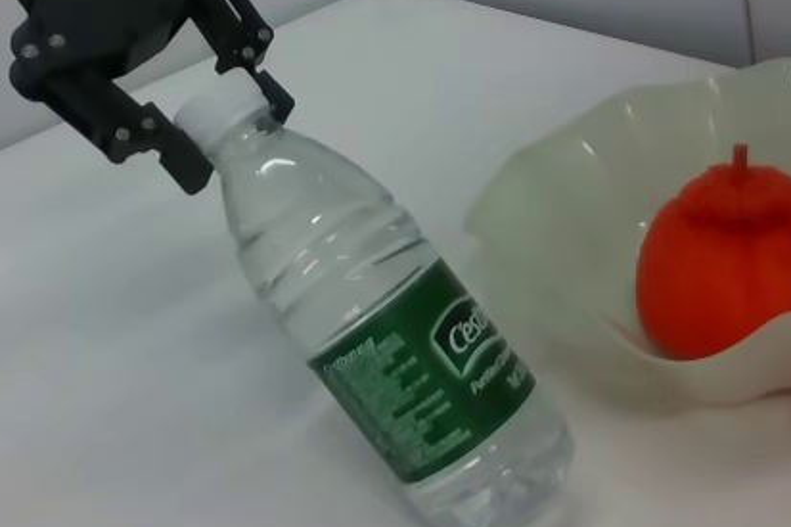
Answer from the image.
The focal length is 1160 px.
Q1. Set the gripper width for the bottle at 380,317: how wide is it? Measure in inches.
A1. 2.2 inches

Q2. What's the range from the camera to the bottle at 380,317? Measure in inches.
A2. It's 14.6 inches away.

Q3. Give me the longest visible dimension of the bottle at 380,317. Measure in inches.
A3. It's 7.3 inches long.

